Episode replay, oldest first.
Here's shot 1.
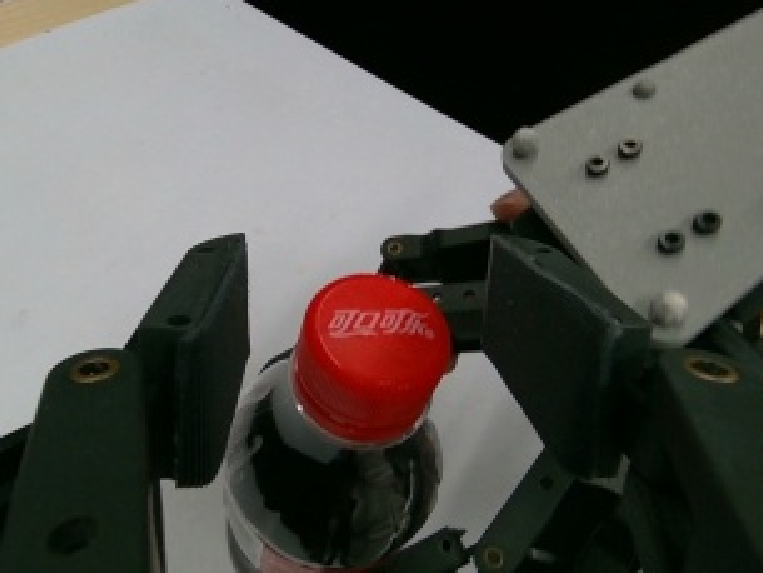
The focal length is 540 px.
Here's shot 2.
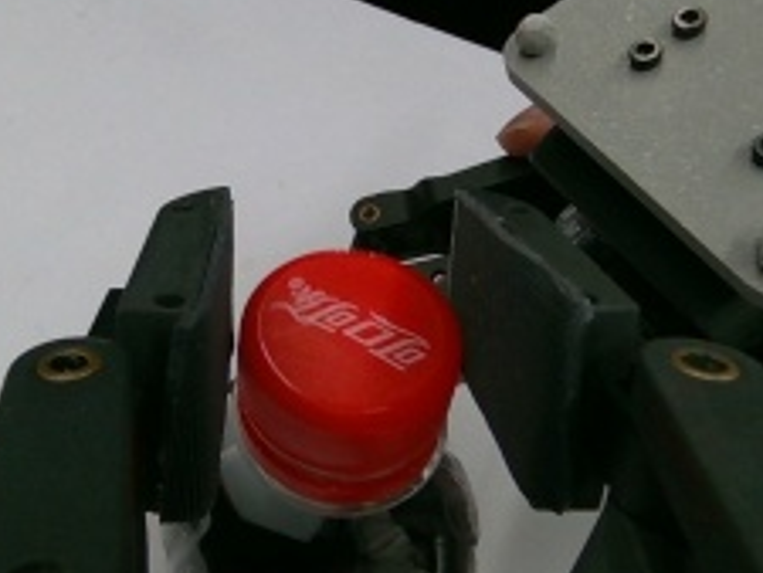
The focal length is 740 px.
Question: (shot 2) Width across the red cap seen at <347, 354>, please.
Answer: ~3 centimetres

